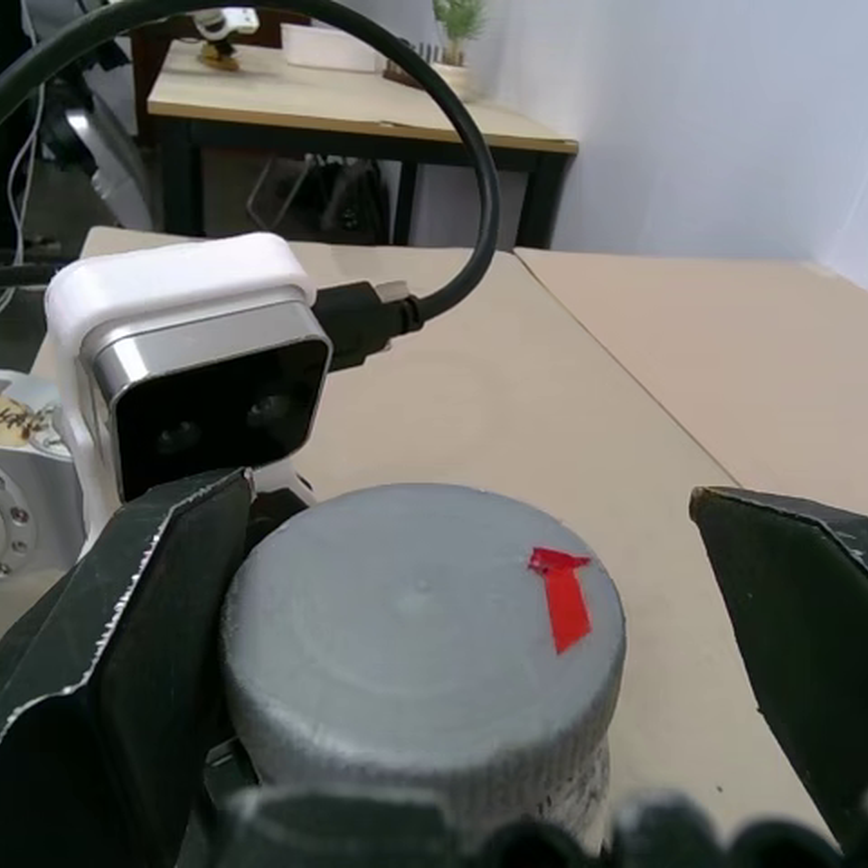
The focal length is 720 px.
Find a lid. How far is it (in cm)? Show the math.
Position in the image: (415, 626)
Edges: (221, 628), (621, 676)
Span in the image = √((621 − 221)² + (676 − 628)²) = 403 px
Physical span ≈ 4.5 cm
Distance = focal length × physical span / span in the image = 720 × 4.5 / 403 = 8.0 cm
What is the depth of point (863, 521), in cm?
7.4
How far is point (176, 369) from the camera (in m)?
0.115
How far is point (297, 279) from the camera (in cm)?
13.3
